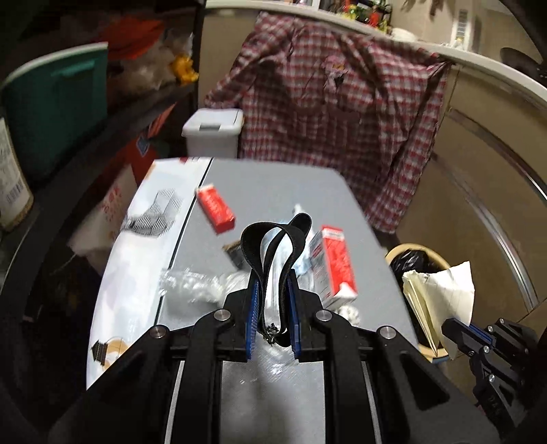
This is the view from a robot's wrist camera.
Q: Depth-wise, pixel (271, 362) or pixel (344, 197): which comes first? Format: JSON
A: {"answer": "pixel (271, 362)"}
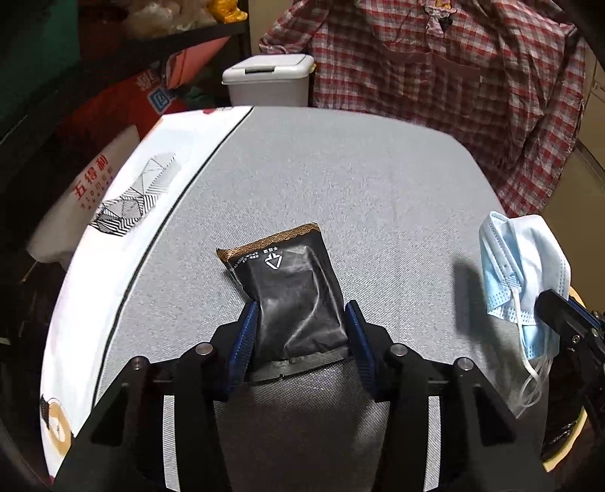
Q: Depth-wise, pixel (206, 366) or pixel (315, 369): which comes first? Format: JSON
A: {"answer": "pixel (206, 366)"}
